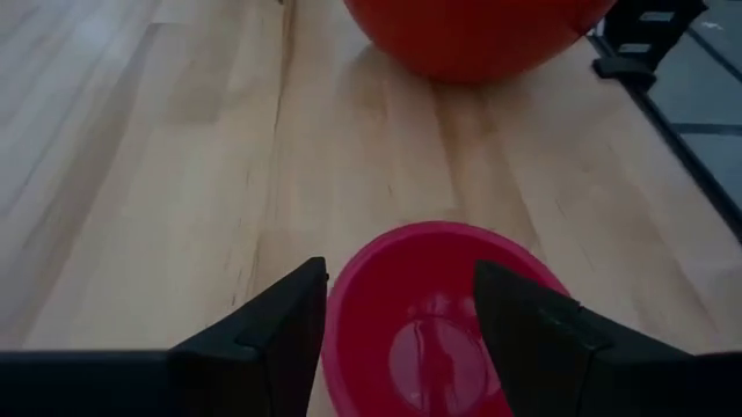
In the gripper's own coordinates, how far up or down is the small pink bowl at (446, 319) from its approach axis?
down 7.6 cm
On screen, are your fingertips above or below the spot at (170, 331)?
above
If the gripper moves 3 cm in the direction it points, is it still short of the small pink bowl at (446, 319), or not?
yes
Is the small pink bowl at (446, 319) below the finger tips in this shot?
yes
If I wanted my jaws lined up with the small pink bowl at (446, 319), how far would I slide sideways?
right 3.2 cm
